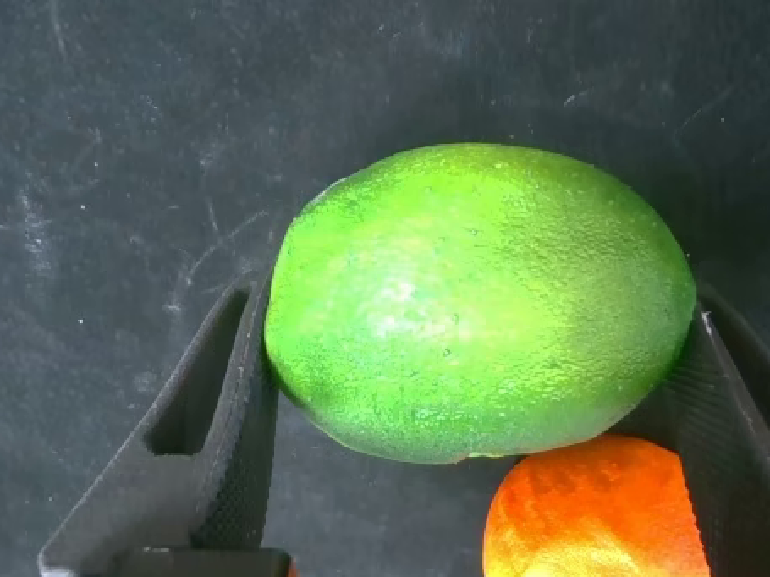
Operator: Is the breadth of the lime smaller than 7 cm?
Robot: Yep
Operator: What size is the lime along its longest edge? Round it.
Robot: 8 cm
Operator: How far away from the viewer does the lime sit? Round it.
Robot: 8 cm
